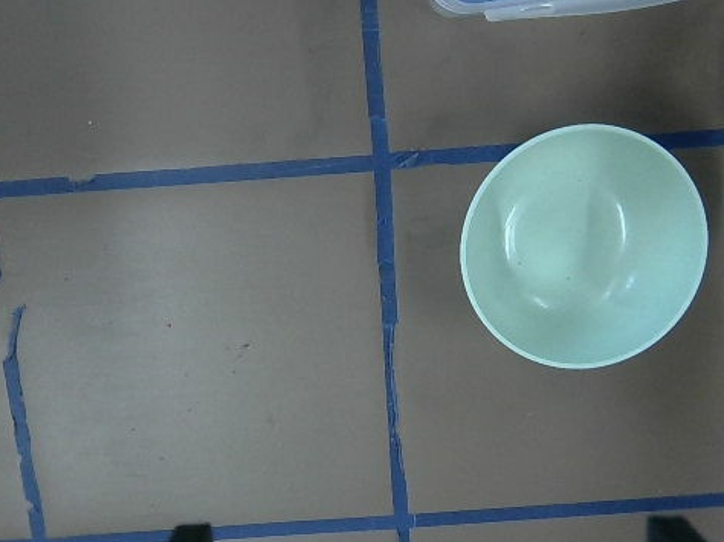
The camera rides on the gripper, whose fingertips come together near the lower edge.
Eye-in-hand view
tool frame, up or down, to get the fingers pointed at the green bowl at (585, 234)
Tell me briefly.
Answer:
It's up in the gripper's frame.
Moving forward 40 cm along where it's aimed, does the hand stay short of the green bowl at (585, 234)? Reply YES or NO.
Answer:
NO
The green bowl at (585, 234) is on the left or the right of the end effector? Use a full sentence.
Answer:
Relative to the end effector, the green bowl at (585, 234) falls on the right.
